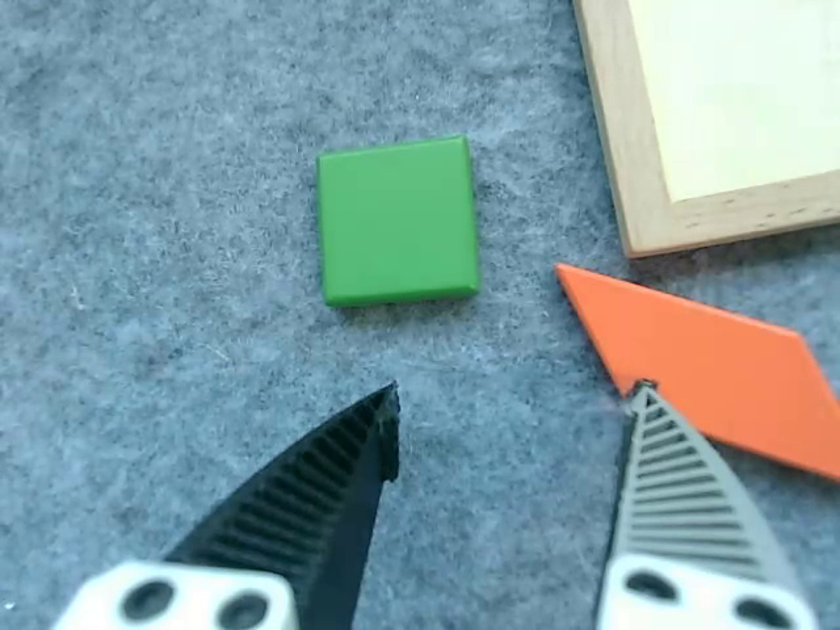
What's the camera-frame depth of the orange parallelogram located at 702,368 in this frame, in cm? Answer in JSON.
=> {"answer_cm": 11.8}
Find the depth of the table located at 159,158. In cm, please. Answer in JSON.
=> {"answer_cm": 14.8}
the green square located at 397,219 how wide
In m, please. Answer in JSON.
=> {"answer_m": 0.035}
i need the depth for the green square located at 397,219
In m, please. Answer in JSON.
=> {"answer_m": 0.129}
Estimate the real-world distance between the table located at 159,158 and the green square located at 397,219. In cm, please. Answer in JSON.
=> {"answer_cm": 6.6}
